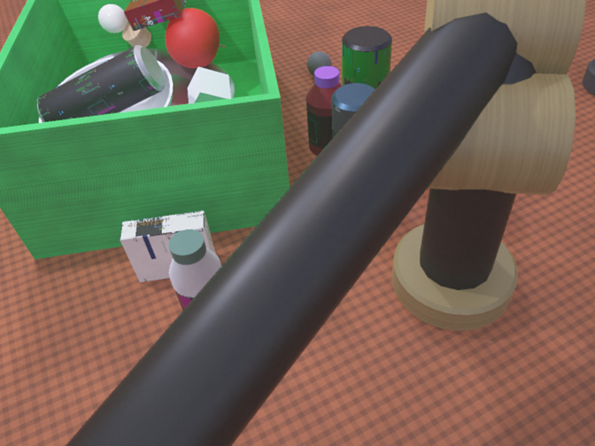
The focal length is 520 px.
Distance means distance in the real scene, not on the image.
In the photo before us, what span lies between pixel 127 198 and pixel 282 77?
391mm

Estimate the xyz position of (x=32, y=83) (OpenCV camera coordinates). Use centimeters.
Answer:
(-32.6, -17.1, 65.1)

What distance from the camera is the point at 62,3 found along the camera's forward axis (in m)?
0.786

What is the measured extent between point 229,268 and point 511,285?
0.312 metres

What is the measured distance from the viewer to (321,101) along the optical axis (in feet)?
2.114

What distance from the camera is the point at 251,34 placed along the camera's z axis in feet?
2.818

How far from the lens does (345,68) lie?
693 mm

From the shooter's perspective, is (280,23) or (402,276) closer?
(402,276)

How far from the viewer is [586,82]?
0.763 metres

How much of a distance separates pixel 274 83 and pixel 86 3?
17.42 inches

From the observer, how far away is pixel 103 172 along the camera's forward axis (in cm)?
53.4

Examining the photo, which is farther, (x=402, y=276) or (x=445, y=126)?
(x=402, y=276)

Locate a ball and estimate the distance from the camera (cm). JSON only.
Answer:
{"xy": [318, 61], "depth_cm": 81.4}

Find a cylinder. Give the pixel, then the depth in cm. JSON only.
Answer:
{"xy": [136, 36], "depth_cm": 75.8}

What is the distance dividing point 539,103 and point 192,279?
30.7 centimetres

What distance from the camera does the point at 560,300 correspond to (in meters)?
0.519

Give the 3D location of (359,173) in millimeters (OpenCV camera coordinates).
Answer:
(38, -30, 314)

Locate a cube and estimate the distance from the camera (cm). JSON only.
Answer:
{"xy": [208, 86], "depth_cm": 64.2}

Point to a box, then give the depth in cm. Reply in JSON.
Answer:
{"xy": [154, 241], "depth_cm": 53.1}

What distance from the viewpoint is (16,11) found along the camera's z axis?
1098 mm

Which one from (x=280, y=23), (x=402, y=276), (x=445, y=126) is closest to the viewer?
(x=445, y=126)
